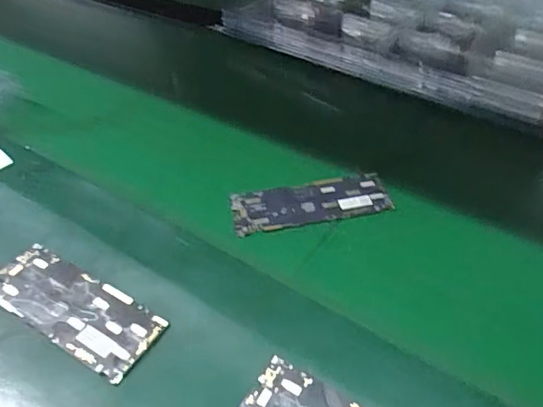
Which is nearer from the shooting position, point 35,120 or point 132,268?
point 132,268

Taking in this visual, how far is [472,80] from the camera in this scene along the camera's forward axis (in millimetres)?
421

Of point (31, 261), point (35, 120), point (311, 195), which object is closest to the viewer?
point (31, 261)

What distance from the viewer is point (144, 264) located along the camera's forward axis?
317 millimetres

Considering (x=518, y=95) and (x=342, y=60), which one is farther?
(x=342, y=60)

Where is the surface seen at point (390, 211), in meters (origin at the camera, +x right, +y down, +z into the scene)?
(0.093, 0.006, 0.349)

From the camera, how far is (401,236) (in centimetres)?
33.2

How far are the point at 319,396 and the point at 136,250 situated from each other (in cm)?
16.4

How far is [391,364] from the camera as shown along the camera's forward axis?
24.7 centimetres

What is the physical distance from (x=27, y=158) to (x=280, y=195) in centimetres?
22.3

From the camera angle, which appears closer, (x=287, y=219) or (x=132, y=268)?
(x=132, y=268)

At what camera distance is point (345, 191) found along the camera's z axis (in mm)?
365

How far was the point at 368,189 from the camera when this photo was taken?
365mm

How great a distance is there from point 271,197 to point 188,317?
0.12 metres

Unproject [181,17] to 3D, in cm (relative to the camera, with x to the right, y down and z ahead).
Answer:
(-13.0, -27.0, 66.8)

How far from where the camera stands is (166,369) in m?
0.26

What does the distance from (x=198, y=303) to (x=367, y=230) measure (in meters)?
0.14

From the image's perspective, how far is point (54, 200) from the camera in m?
0.37

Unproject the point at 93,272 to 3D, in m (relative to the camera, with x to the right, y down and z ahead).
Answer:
(-0.119, 0.046, 0.315)

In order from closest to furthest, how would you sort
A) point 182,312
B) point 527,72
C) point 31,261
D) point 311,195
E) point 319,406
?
point 319,406 → point 182,312 → point 31,261 → point 311,195 → point 527,72

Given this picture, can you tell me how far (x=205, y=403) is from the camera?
246mm

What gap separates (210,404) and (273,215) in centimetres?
14.8

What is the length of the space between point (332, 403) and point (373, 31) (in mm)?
433
